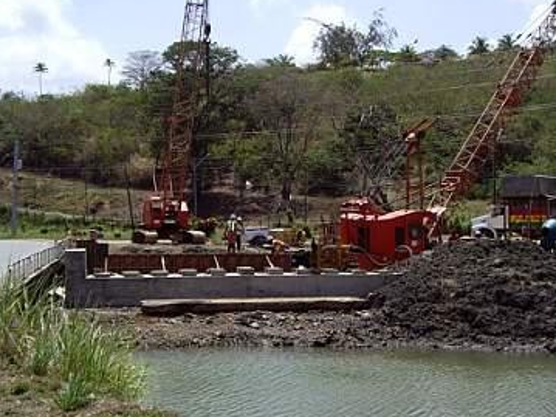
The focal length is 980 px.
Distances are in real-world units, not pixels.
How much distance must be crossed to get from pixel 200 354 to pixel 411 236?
11.7 m

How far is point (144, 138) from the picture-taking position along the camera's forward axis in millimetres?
80018

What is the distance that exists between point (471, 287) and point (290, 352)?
19.8 ft

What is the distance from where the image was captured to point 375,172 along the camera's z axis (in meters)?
65.0

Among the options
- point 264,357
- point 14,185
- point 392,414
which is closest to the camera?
point 392,414

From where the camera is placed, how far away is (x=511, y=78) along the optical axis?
42.4m

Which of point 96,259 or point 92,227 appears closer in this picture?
point 96,259

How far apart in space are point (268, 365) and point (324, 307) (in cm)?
687

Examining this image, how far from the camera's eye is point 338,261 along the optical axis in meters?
32.3

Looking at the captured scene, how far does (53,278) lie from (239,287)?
5795 millimetres

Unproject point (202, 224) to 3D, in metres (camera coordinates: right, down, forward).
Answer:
(-4.22, 0.87, 54.48)

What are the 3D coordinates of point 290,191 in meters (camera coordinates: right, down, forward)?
(0.89, -1.22, 70.20)

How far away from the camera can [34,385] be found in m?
13.4

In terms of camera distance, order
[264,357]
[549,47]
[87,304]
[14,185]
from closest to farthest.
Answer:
[264,357] < [87,304] < [549,47] < [14,185]

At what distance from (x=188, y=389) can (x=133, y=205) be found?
175 feet

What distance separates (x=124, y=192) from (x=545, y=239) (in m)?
44.7

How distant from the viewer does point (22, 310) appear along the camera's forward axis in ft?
56.1

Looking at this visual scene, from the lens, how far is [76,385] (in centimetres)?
1273

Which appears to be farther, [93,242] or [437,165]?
[437,165]

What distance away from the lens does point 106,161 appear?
80.4 meters

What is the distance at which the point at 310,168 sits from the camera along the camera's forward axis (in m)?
71.5

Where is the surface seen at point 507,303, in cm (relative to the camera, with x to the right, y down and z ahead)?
(627, 258, 2648)

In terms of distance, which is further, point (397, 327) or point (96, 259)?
point (96, 259)
